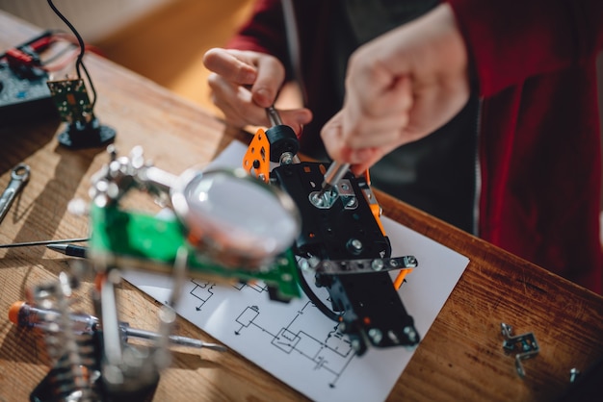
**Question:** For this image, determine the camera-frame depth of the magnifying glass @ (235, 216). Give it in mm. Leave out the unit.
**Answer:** 353

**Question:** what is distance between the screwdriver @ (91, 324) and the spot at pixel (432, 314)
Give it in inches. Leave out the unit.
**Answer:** 10.1

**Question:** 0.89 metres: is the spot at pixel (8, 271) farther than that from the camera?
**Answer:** no

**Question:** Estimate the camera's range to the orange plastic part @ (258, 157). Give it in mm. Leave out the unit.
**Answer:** 534

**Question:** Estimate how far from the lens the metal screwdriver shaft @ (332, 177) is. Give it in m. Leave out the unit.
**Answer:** 0.474

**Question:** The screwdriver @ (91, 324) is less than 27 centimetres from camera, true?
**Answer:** no

